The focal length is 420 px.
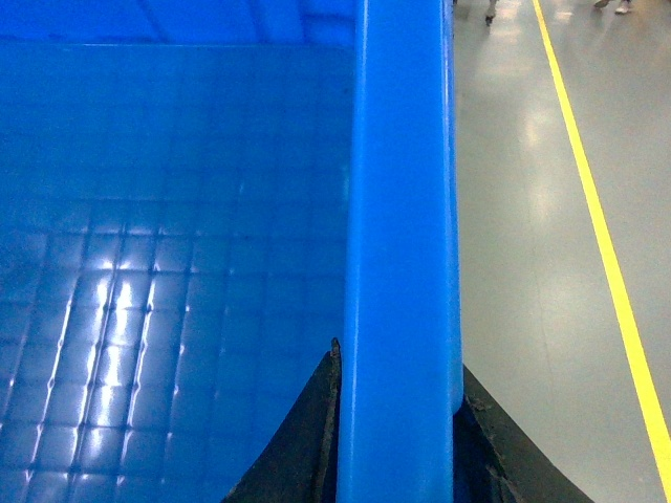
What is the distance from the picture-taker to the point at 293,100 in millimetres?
253

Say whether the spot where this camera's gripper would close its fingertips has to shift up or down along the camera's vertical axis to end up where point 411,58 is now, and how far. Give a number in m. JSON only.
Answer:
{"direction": "up", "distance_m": 0.060}

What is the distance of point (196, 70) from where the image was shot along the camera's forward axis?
0.848 ft

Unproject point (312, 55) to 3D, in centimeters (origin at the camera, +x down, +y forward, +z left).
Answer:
(-12.3, 25.1, 1.8)

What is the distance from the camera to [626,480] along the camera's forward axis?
1.11 m

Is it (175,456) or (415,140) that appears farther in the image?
(175,456)

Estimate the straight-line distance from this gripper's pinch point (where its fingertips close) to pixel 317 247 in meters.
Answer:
0.14

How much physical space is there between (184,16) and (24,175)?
0.451ft

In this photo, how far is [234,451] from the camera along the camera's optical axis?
209 millimetres

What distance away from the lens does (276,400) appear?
0.22 m

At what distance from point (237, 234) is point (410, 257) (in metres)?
0.18

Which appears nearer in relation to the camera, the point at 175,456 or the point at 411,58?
the point at 411,58

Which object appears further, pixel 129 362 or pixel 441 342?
pixel 129 362

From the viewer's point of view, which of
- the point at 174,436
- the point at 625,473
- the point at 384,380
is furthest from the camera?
the point at 625,473

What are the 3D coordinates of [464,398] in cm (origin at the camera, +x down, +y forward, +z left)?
(2.5, 7.4, -2.2)

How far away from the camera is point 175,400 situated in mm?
210

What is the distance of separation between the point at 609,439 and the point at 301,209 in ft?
4.16

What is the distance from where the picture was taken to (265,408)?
0.707ft

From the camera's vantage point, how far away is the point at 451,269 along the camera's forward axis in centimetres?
6.9

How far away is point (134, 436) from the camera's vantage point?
0.696 ft

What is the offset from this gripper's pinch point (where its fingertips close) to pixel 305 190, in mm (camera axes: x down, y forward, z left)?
(-63, 140, 30)

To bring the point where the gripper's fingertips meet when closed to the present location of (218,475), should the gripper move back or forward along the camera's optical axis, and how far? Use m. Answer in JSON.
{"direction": "forward", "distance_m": 0.107}

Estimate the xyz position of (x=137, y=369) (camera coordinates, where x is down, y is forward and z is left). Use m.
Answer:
(0.057, 0.217, 0.106)

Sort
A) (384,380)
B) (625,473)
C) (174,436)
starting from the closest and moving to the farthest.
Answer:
(384,380) → (174,436) → (625,473)

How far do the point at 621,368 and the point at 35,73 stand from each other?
1453mm
